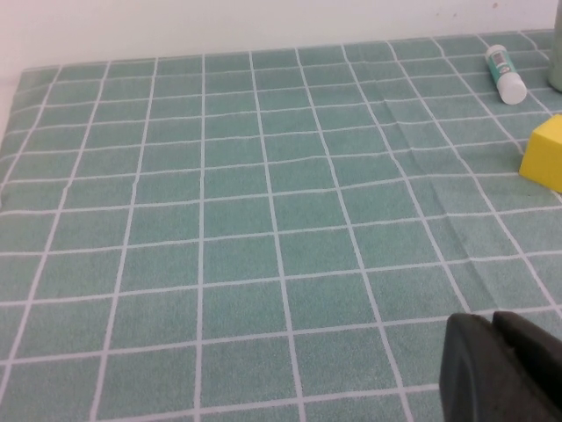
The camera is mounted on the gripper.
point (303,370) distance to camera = 27 cm
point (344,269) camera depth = 32 cm
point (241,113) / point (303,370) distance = 28 cm
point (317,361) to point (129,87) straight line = 37 cm
